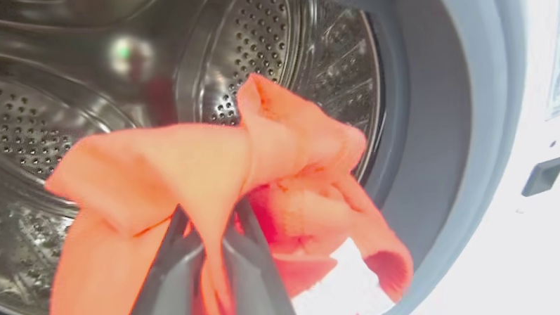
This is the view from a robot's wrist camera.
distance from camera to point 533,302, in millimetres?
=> 283
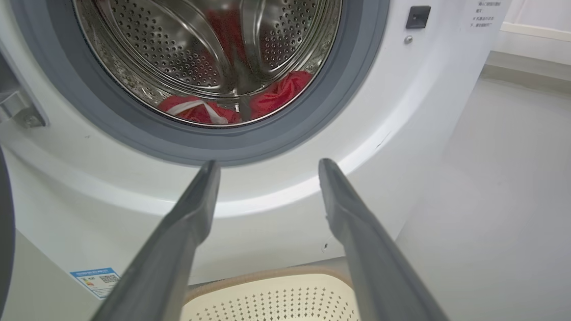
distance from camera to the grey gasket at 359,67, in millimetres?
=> 285
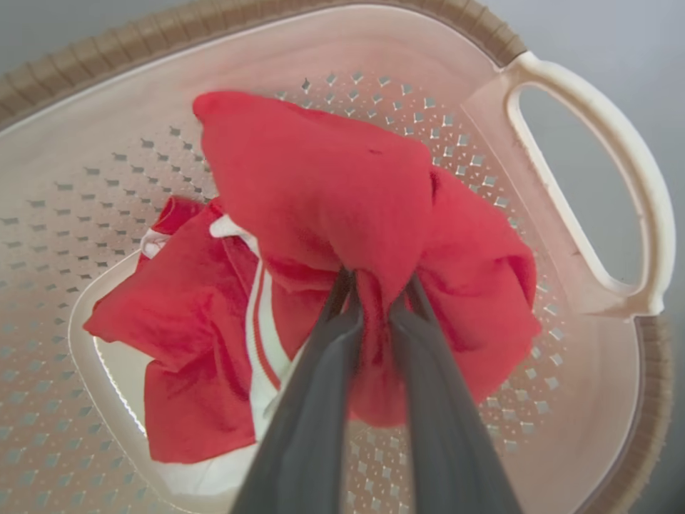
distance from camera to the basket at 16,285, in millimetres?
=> 186
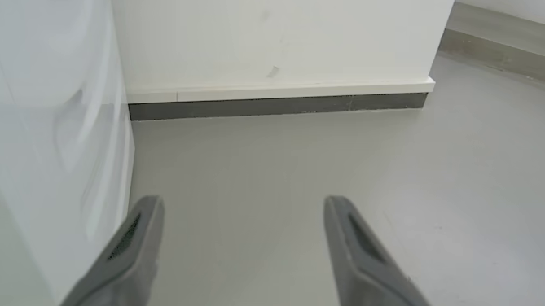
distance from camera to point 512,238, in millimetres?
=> 701
